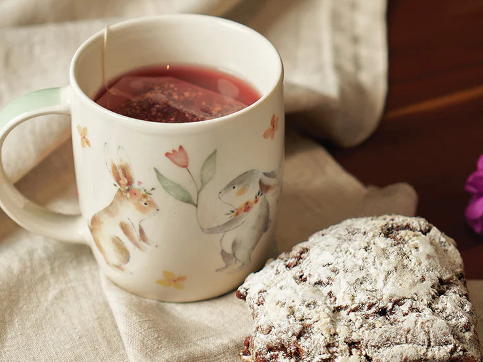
Operator: Find the real distance, not the image one, between the tea bag at (166,100) and the ceramic mug at (163,168). (in centimetres)
Robot: Roughly 4.2 centimetres.
Operator: Depth estimate for the mug rim, please. (in centimetres)
Robot: Roughly 43.1 centimetres.
Operator: Tell me the distance from the viewpoint to the ceramic mug at (163,168). (in centimetres)
Robot: Roughly 44.1 centimetres.
